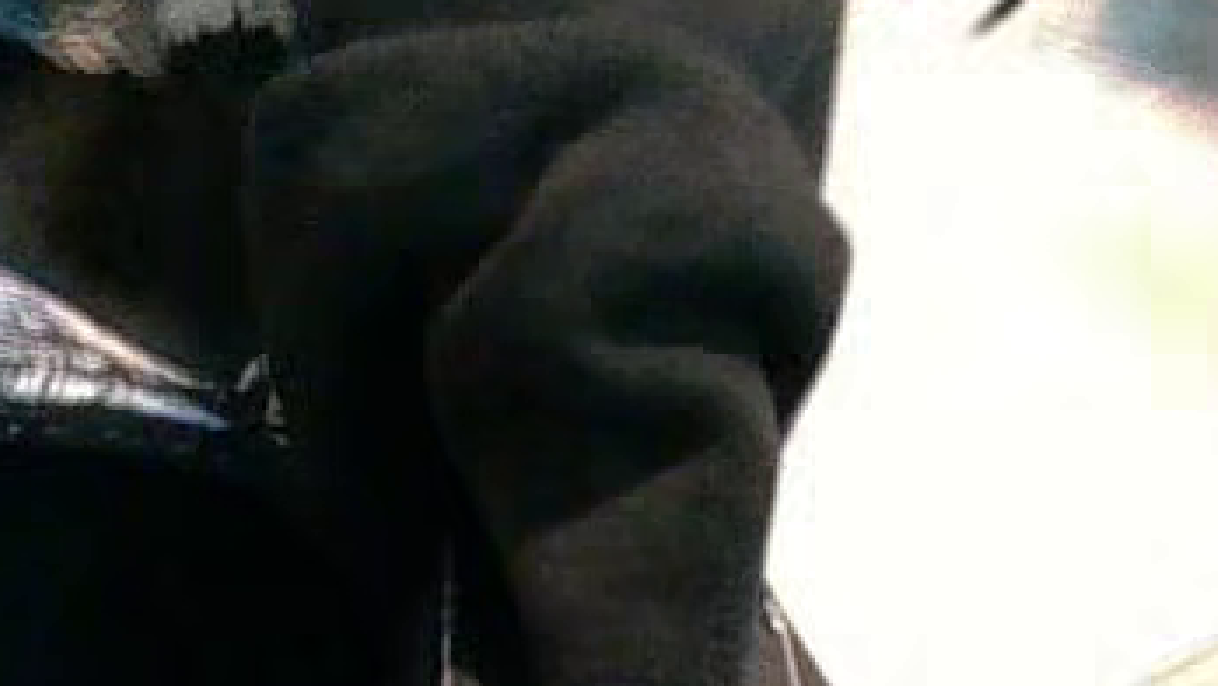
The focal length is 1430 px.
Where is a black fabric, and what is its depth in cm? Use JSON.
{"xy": [554, 257], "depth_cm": 7.7}
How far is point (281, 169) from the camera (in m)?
0.09
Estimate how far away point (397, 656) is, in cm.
7.5
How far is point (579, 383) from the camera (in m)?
0.07
